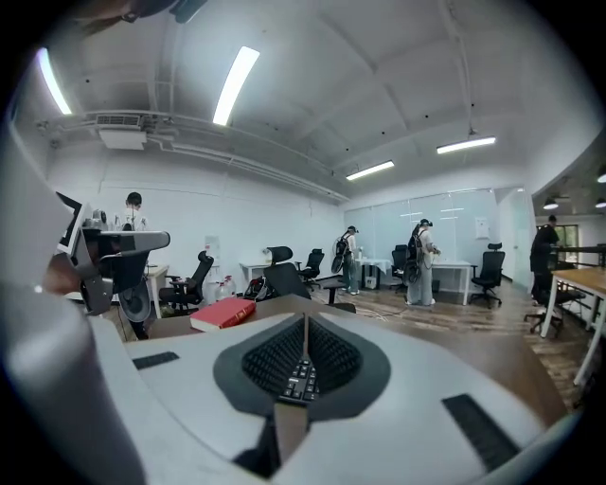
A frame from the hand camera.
When the spot at [220, 147] and the spot at [314, 277] are compared by distance to the camera, the closer is the spot at [220, 147].
Between the spot at [303, 180] and the spot at [189, 194], the lens is nearest to the spot at [189, 194].
The distance from the camera to the spot at [273, 269] is 1.33 m.
The direct distance between the spot at [303, 180] and the spot at [314, 277] works out to 2.42 m.
The spot at [271, 151] sits 3.15 m from the camera.
The Euclidean distance from the spot at [273, 269] to the spot at [290, 145] measures 3.28 m.
The spot at [290, 145] has a depth from the camera of 3.16 m.
In the real scene, the spot at [220, 147] and the spot at [271, 151] are separated by 1.24 m, point to point.
